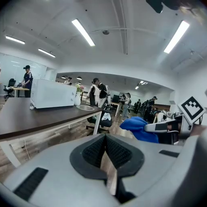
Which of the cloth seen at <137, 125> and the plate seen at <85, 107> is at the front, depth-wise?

cloth

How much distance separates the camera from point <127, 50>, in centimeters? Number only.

241.4

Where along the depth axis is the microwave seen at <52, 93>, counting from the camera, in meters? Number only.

0.481

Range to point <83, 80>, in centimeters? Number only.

486.4

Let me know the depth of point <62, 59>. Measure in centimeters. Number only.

387.3

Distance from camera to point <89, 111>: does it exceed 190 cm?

No.

